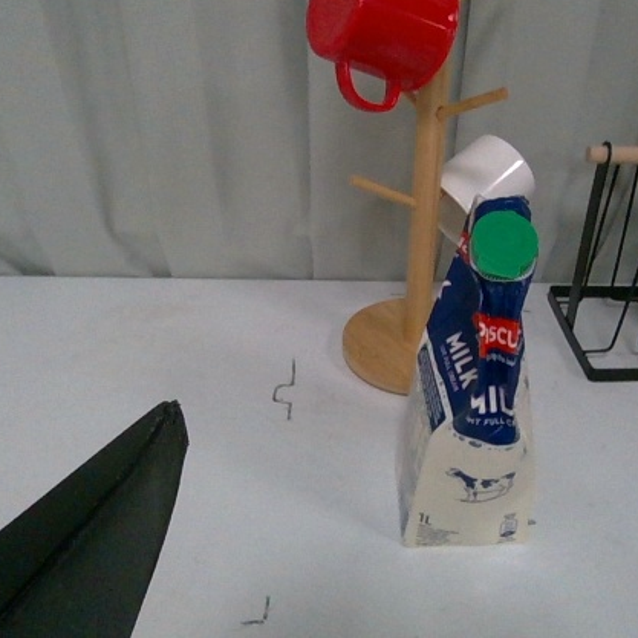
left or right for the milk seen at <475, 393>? Right.
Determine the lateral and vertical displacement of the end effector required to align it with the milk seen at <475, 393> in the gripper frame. 3.7 centimetres to the right, 10.2 centimetres down.
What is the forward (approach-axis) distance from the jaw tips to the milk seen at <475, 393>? 12.3 centimetres.
